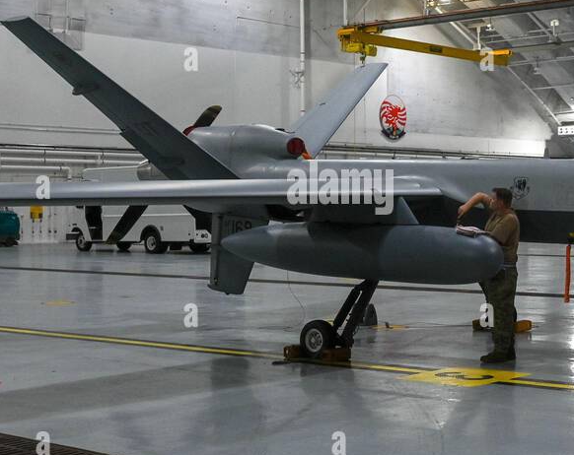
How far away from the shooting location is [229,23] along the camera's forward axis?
38.2 metres

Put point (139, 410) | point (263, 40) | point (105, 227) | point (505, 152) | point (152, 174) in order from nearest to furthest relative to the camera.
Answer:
point (139, 410) < point (152, 174) < point (105, 227) < point (263, 40) < point (505, 152)

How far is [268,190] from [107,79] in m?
2.81

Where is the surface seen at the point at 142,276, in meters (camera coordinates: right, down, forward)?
(-3.16, 1.07, 21.85)

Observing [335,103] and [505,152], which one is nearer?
[335,103]

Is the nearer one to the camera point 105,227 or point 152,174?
point 152,174

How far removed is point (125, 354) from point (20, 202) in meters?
3.51

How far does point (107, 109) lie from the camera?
39.1 ft

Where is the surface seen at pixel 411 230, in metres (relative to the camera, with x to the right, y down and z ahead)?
(1.26, 0.03, 9.88)

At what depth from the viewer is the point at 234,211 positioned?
39.0 feet

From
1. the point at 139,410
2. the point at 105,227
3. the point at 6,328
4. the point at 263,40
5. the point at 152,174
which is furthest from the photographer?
the point at 263,40

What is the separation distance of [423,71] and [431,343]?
3494 cm

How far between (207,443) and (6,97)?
28600 mm

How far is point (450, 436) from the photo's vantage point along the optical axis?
7.12 m

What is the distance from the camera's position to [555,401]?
27.3 ft

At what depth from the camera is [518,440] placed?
6.93 metres

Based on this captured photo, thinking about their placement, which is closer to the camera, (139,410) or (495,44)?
(139,410)

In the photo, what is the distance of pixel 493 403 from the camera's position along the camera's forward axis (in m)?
8.30

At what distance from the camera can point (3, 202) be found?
330 inches

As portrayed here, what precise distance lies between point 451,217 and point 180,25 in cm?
2679

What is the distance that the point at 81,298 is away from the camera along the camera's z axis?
1718 centimetres

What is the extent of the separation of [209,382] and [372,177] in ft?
8.82

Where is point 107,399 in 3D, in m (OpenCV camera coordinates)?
(-1.58, 1.52, 8.77)
